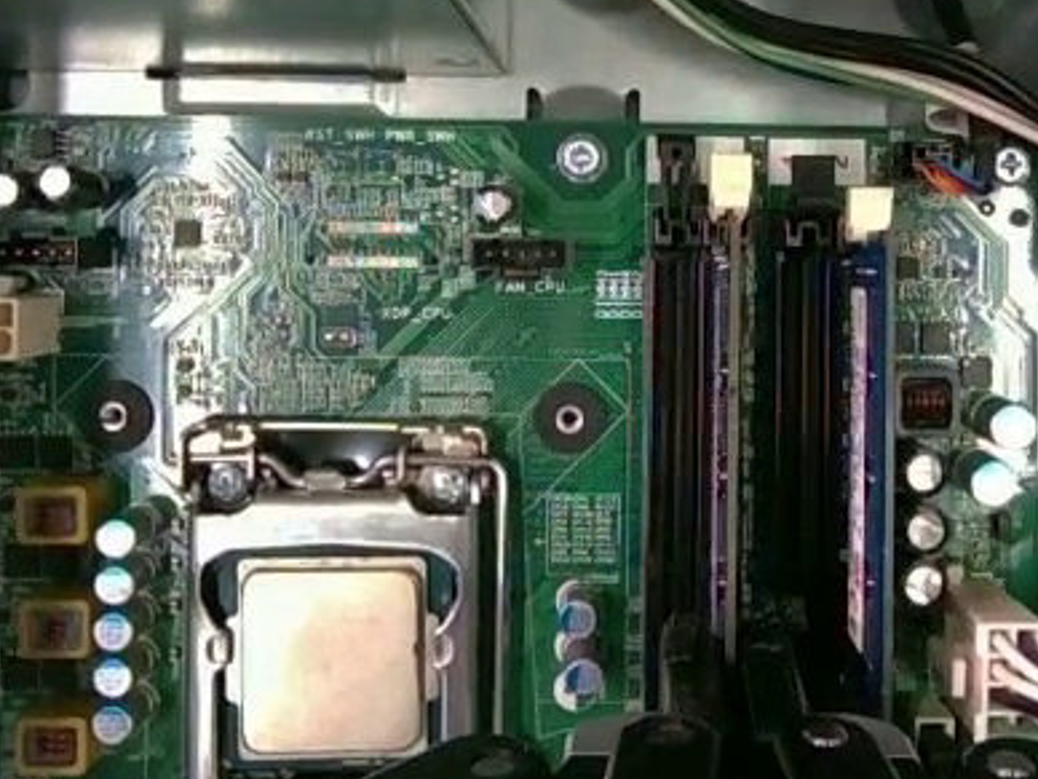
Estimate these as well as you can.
I need the width of the silver square processor at (327, 686).
Answer: 3.1cm
Camera-to-green motherboard at (161, 386) range?
Answer: 17.5cm
